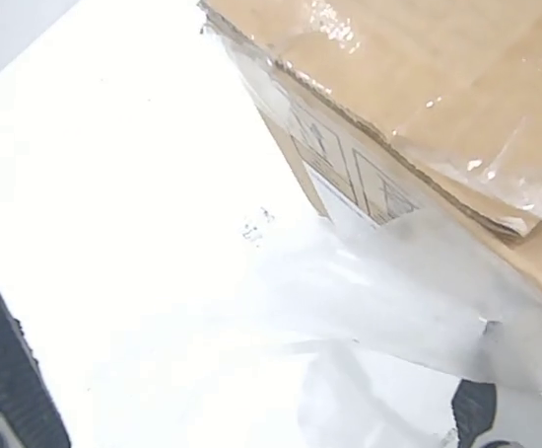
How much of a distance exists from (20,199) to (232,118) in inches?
7.36

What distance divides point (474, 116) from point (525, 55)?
0.018 m

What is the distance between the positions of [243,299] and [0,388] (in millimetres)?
210

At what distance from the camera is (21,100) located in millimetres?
415

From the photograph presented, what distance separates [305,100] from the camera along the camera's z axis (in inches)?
5.49

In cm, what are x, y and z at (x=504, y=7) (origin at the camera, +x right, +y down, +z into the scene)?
(5.6, -5.1, 12.2)

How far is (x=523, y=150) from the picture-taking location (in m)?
0.109

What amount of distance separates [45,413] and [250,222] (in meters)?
0.218

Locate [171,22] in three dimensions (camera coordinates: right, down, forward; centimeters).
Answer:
(-7.7, -15.5, 38.8)

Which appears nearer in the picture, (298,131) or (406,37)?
(406,37)

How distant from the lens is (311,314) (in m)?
0.277

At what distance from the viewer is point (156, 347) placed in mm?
299

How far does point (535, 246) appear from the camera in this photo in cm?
10.5

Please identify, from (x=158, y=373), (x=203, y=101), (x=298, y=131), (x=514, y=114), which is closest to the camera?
(x=514, y=114)

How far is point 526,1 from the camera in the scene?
0.121 m

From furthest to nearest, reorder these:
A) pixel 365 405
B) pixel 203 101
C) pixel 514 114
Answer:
pixel 203 101 > pixel 365 405 > pixel 514 114

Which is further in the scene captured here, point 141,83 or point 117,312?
point 141,83

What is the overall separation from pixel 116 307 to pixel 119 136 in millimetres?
133

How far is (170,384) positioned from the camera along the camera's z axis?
0.287m

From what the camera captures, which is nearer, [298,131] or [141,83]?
[298,131]

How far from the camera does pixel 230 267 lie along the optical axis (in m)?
0.303

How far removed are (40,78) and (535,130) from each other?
1.357 feet

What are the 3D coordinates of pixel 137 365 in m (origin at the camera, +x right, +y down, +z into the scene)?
(-0.088, 0.093, 0.299)
